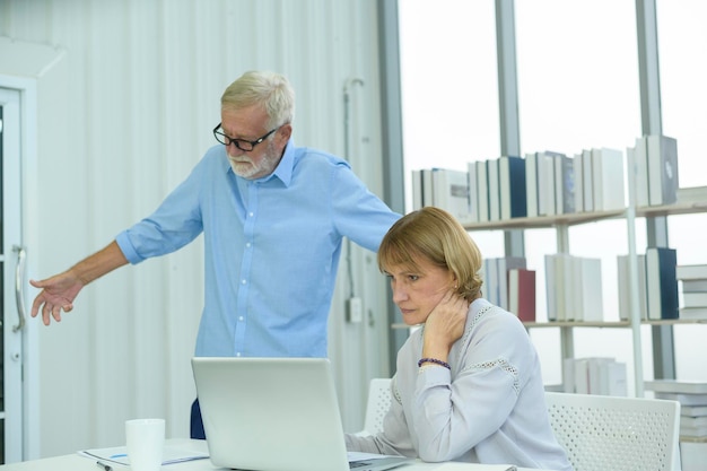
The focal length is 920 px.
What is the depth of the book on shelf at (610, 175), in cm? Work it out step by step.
Endpoints: (606, 147), (608, 210)
True size ≈ 24.1 cm
Apparent size = √((608 - 606)² + (210 - 147)²) = 63 px
Distance from the camera = focal length · true size / apparent size = 920 · 24.1 / 63 = 351.9 cm
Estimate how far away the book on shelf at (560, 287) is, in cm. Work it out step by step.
Endpoints: (558, 253), (560, 321)
True size ≈ 26.8 cm
Apparent size = √((560 - 558)² + (321 - 253)²) = 68 px
Distance from the camera = focal length · true size / apparent size = 920 · 26.8 / 68 = 362.6 cm
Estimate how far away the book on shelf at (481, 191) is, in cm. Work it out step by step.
Endpoints: (481, 161), (483, 222)
True size ≈ 25.7 cm
Apparent size = √((483 - 481)² + (222 - 161)²) = 61 px
Distance from the camera = focal length · true size / apparent size = 920 · 25.7 / 61 = 387.6 cm
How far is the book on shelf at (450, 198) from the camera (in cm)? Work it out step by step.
Endpoints: (457, 170), (459, 221)
True size ≈ 21.9 cm
Apparent size = √((459 - 457)² + (221 - 170)²) = 51 px
Distance from the camera = focal length · true size / apparent size = 920 · 21.9 / 51 = 395.1 cm
